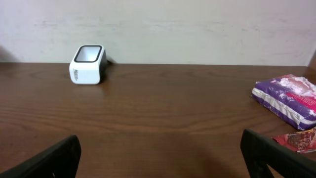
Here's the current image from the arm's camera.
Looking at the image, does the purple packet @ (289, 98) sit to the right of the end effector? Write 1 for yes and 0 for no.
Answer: 1
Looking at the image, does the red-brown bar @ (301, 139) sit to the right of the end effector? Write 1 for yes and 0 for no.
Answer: 1
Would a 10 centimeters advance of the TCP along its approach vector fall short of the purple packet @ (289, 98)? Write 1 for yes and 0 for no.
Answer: 1
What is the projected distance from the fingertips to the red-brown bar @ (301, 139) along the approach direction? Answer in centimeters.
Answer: 14.8 centimeters
